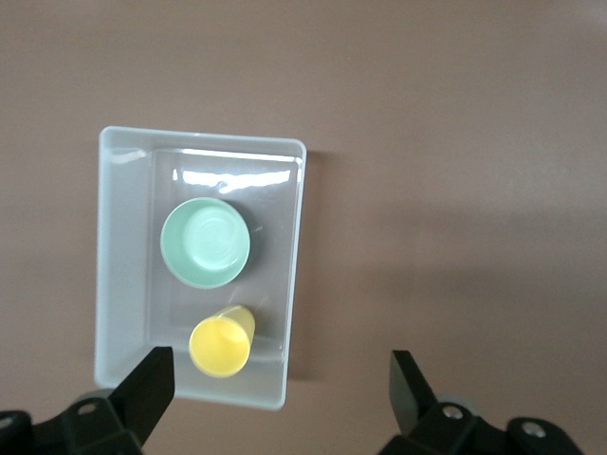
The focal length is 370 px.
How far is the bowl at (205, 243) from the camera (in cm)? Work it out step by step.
Real size ≈ 12.2 cm
Opposite edges: (160, 243), (250, 243)
Apparent size = 250 - 160 = 90 px
Depth = focal length · real size / apparent size = 370 · 12.2 / 90 = 50.2 cm
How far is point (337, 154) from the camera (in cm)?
50.7
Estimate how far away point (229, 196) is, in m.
0.525
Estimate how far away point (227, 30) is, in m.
0.502
